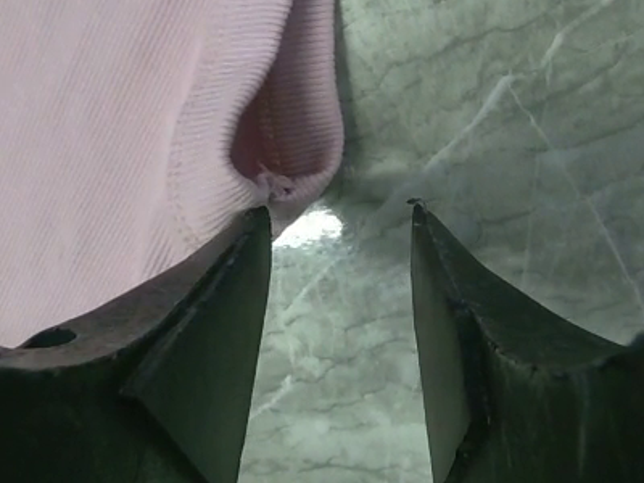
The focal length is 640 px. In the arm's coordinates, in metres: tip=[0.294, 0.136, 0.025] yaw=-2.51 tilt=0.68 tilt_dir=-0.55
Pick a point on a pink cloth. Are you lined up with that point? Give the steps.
Pink cloth: pixel (84, 42)
Going straight down, the gripper lands at: (358, 205)
Error right in the image: about -0.078 m
Error up in the image: about 0.041 m
Image right, in the arm's axes = (cos(yaw), sin(yaw)) = (cos(-2.51), sin(-2.51)) = (-0.807, -0.590)
Image up, in the arm's axes = (-sin(yaw), cos(yaw)) = (0.590, -0.807)
Move = error right * image right + error up * image up = -0.078 * (-0.807, -0.590) + 0.041 * (0.590, -0.807) = (0.087, 0.013) m
New position = tip + move = (0.294, 0.136) + (0.087, 0.013) = (0.381, 0.149) m
Distance to move = sqrt(0.087^2 + 0.013^2) = 0.088 m
Lined up (within 0.02 m)? 0.088 >= 0.02, so no
